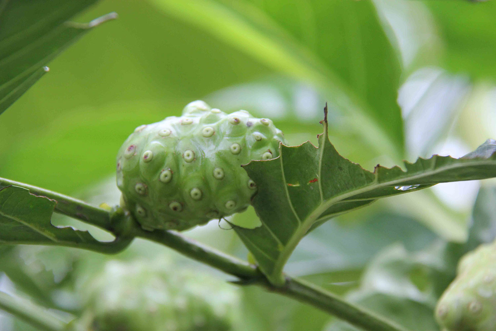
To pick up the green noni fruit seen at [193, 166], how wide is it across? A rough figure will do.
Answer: 4 centimeters
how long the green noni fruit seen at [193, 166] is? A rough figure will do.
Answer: 6 centimeters
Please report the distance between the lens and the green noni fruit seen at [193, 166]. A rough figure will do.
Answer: 27 centimeters
